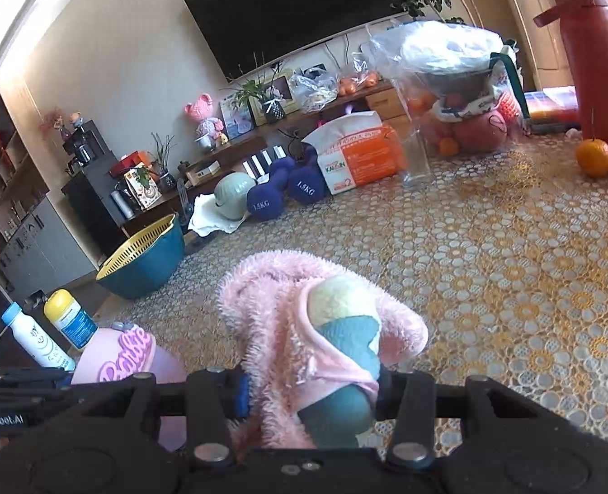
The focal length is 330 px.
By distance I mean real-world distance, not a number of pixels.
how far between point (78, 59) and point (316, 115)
roughly 208.5 cm
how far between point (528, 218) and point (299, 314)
roughly 30.8 cm
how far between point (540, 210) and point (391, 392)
roughly 32.3 cm
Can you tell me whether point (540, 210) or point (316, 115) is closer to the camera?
Looks like point (540, 210).
